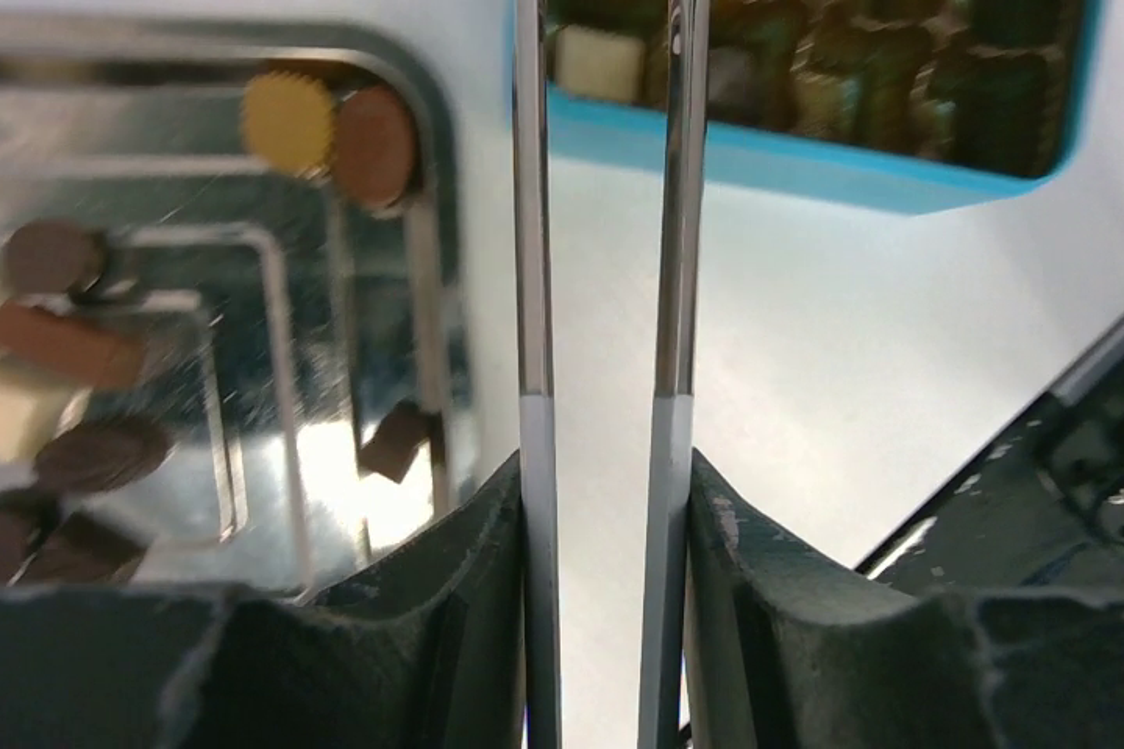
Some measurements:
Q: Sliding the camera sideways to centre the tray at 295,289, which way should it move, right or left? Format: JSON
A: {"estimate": "left"}
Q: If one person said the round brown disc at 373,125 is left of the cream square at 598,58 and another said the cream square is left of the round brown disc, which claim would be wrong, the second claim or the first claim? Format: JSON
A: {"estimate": "the second claim"}
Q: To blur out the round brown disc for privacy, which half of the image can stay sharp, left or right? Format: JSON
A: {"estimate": "right"}
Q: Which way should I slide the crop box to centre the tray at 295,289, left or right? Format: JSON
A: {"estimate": "left"}
